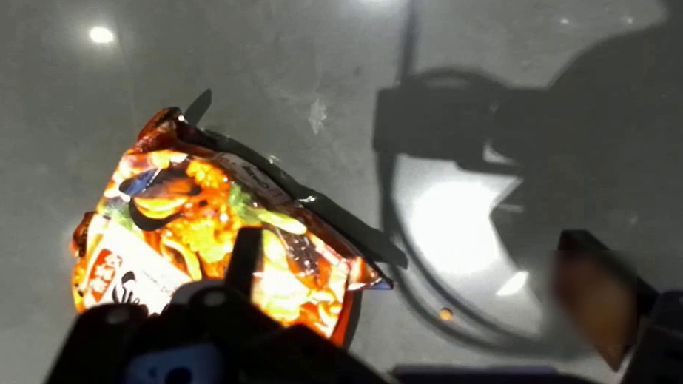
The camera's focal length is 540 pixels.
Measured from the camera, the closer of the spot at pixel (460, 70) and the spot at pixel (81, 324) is the spot at pixel (81, 324).
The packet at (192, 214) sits 0.26 meters from the camera.
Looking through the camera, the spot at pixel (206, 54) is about 0.30 meters away.
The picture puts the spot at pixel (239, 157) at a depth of 0.29 meters.
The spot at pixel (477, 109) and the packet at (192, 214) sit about 0.15 meters from each other.
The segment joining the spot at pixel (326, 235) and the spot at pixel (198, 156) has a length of 0.07 meters.
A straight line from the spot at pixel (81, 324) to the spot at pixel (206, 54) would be 0.22 meters long.
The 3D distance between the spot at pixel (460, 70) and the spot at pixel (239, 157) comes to 0.12 meters.
